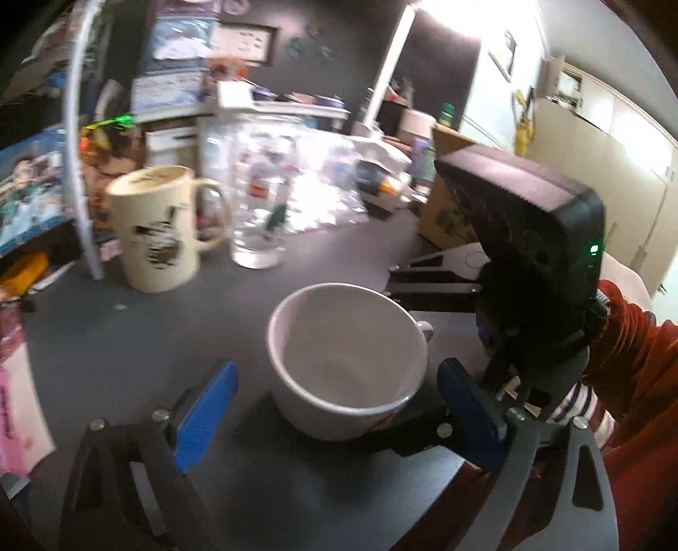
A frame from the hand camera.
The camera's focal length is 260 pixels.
distance from camera to the spot at [391, 154]	373 mm
the spot at [237, 299] vs the spot at [537, 399] farther	the spot at [237, 299]
the spot at [305, 101] distance to camera	353 mm
camera range to the spot at [429, 477]	124 mm
straight-line distance the spot at [391, 154] to the spot at [237, 299]	326 mm
sensor-to-spot at [337, 152] distance	356 mm
the spot at [305, 101] → the spot at [429, 477] length	501 mm
distance from camera to the spot at [239, 154]	177 mm
